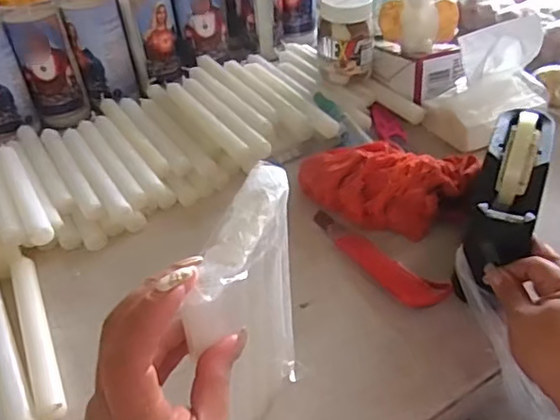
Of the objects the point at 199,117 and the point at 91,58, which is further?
the point at 91,58

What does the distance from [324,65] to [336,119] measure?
0.113m

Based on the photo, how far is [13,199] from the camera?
23.41 inches

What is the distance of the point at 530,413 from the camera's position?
460mm

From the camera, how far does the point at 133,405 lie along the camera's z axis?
22.8 cm

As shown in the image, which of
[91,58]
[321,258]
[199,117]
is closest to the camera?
[321,258]

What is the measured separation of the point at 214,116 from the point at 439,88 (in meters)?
0.297

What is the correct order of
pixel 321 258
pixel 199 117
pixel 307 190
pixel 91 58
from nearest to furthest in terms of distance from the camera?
pixel 321 258
pixel 307 190
pixel 199 117
pixel 91 58

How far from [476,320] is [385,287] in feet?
0.276

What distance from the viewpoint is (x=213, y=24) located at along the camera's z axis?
844mm

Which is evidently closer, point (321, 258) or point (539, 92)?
point (321, 258)

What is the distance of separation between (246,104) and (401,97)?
0.207m

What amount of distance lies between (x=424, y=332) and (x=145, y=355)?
325mm

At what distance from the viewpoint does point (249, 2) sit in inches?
34.70

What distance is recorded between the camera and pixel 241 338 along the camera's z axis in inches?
11.77

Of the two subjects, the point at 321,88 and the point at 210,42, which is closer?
the point at 321,88

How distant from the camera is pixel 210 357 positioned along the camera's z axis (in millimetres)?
288

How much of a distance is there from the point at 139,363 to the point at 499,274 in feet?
1.063

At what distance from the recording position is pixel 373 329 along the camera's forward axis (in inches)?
19.89

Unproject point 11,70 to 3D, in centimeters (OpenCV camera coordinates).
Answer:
(-35.8, -18.6, 75.6)

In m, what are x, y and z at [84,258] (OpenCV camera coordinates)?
(-0.206, 0.051, 0.591)

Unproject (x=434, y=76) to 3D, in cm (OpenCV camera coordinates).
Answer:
(20.7, -17.8, 75.9)

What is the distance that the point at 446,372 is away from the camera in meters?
0.469
